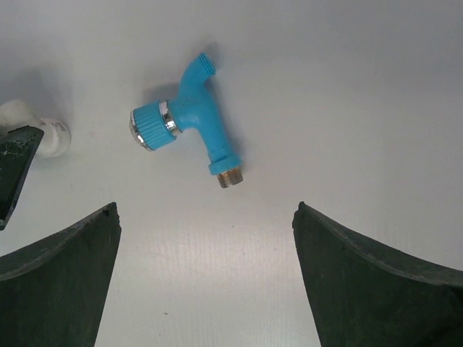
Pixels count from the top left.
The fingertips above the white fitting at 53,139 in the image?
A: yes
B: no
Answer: B
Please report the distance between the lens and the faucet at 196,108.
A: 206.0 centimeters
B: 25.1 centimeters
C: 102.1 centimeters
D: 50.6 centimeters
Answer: B
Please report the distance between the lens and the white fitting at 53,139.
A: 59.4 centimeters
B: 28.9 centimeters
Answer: B
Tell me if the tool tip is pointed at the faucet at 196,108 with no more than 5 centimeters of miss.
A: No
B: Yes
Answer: B
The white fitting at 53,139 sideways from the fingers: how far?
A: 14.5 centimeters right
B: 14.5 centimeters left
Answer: B
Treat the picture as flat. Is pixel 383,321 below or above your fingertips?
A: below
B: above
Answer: A
